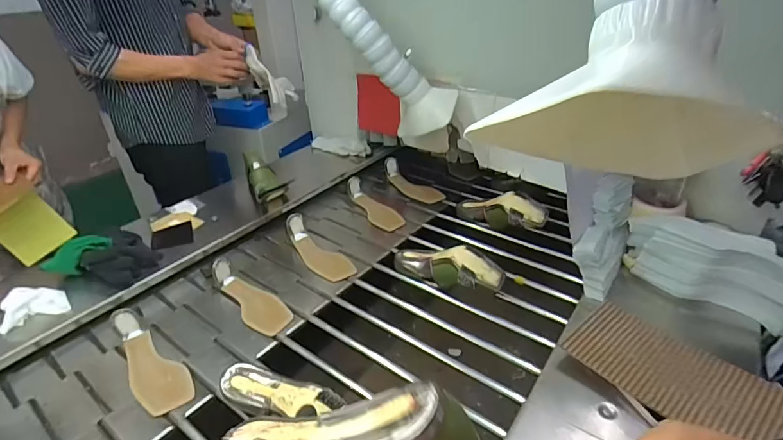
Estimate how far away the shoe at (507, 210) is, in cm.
98.1
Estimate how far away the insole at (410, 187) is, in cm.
119.8
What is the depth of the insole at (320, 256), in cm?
94.2
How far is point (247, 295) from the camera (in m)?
0.793
